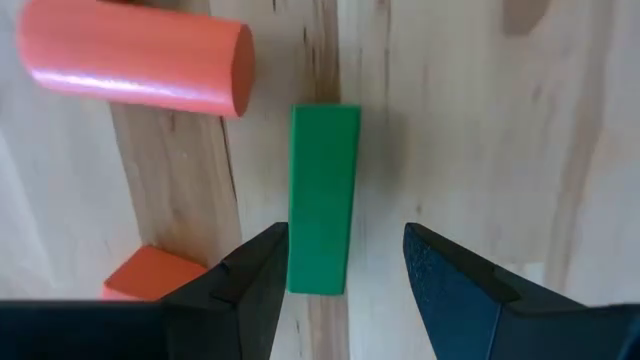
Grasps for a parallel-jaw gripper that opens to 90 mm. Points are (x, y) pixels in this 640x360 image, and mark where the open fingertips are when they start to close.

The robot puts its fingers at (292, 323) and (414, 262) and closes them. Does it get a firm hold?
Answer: No

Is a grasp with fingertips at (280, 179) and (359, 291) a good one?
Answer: No

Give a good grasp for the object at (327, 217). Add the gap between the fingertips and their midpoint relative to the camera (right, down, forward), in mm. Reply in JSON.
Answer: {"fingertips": [[264, 192], [378, 194]], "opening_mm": 44, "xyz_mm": [0, 4, 125]}

